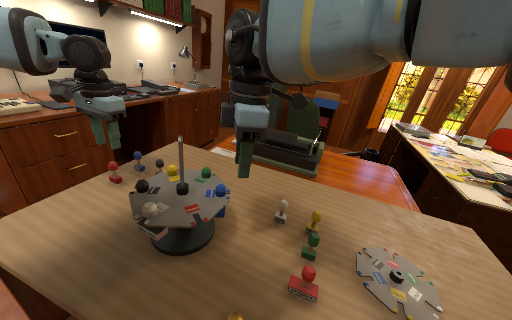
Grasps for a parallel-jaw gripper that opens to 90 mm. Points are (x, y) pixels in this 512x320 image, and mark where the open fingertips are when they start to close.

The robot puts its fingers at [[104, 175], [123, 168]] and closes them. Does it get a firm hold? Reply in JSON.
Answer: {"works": true}

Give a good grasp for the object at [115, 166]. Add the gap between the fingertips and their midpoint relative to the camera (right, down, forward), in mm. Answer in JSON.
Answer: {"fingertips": [[106, 177], [121, 167]], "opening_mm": 62, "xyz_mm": [-404, 35, 569]}

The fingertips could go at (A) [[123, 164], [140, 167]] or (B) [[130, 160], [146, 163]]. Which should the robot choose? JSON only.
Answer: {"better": "B", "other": "misses"}

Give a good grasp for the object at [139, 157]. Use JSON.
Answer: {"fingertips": [[126, 164], [149, 158]]}

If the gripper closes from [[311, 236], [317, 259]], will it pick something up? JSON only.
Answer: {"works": true}

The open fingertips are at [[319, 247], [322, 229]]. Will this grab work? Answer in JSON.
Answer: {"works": false, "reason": "finger_hits_object"}

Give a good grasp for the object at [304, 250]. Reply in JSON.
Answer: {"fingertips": [[300, 236], [324, 257]]}

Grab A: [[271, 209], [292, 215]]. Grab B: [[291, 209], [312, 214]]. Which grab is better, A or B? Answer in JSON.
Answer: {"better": "A", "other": "misses"}

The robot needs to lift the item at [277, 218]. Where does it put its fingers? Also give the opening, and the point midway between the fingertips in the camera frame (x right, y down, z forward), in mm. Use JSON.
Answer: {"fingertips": [[270, 205], [293, 217]], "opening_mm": 66, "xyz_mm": [67, 132, 513]}

